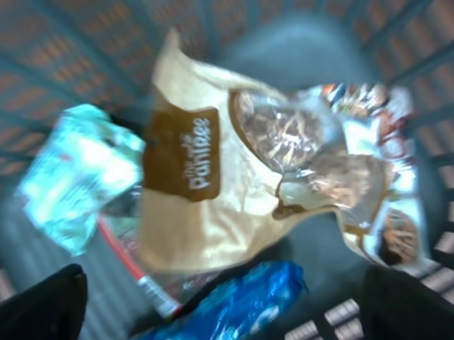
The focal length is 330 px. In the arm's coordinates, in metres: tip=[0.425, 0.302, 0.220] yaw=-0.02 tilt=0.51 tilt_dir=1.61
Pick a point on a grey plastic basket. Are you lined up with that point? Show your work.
Grey plastic basket: at (14, 53)
Where the gripper would land: (222, 229)
Gap right in the picture ≈ -0.106 m
Gap up in the picture ≈ 0.095 m
Picture right, in the arm's axes = (cos(yaw), sin(yaw)) = (cos(-0.02), sin(-0.02)) = (1.000, -0.020)
Picture up, in the arm's axes = (-sin(yaw), cos(yaw)) = (0.020, 1.000)
Move = gap right × picture right + gap up × picture up = -0.106 × (1.000, -0.020) + 0.095 × (0.020, 1.000) = (-0.104, 0.097) m
Target = tip + move = (0.425, 0.302) + (-0.104, 0.097) = (0.321, 0.399) m
Distance to move = √((-0.104)² + 0.097²) = 0.142 m
Lined up (within 0.02 m)? 0.142 ≥ 0.02, so no
